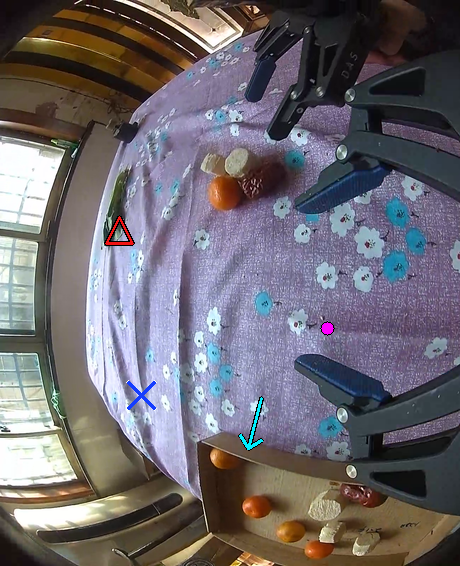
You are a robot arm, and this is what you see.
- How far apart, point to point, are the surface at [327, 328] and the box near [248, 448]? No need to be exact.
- Roughly 14 cm.
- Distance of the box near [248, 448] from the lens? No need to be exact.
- That's 17 cm.
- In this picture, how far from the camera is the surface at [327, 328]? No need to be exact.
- About 16 cm from the camera.
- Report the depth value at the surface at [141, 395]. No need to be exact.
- Somewhere near 32 cm.
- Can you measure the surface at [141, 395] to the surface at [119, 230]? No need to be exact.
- Around 33 cm.
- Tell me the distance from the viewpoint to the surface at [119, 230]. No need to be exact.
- Its depth is about 40 cm.
